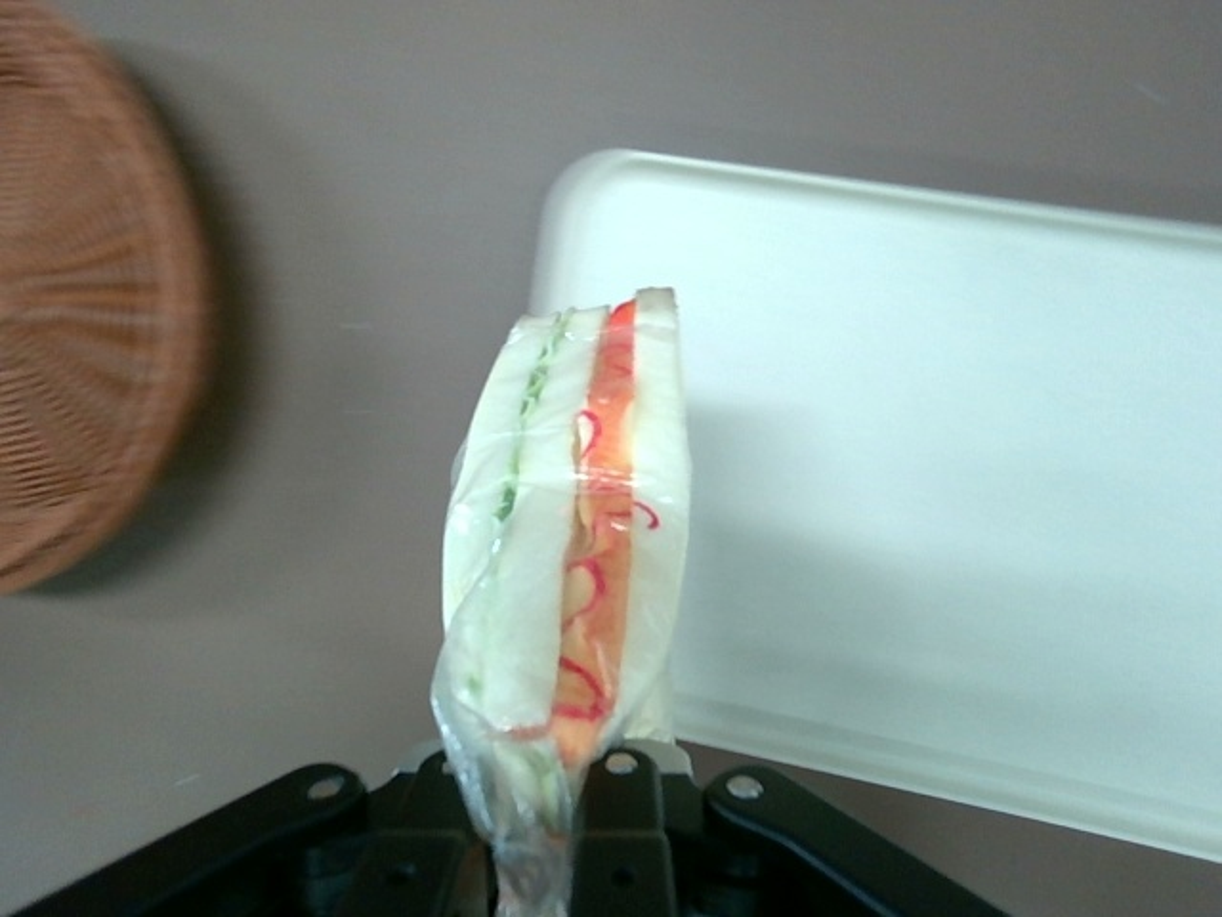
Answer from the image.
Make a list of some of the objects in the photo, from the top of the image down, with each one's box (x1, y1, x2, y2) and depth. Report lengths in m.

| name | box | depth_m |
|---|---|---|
| brown wicker basket | [0, 0, 204, 594] | 0.367 |
| white tray | [533, 151, 1222, 860] | 0.331 |

